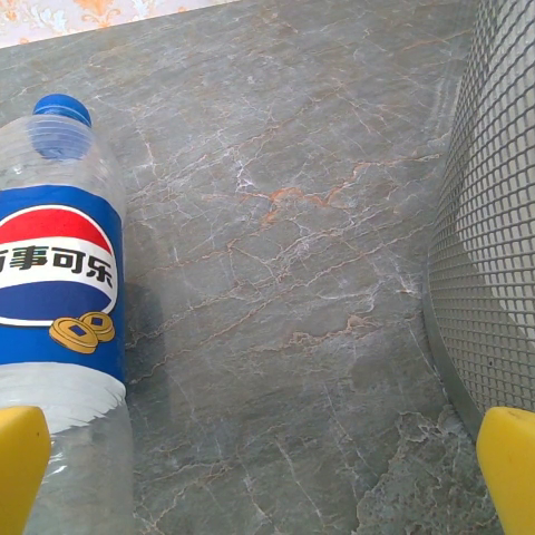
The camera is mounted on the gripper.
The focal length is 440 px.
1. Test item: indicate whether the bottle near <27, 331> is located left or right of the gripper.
left
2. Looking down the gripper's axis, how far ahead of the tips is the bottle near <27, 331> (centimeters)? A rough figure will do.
3
